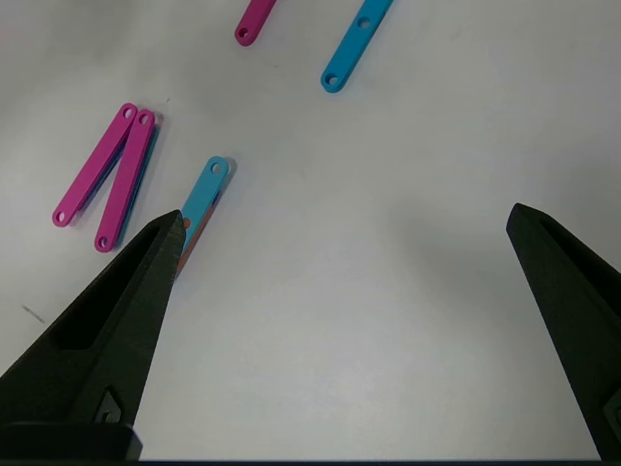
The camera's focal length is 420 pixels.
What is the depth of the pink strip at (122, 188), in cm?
36.9
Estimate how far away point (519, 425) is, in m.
0.253
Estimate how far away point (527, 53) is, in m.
0.289
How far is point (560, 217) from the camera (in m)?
0.267
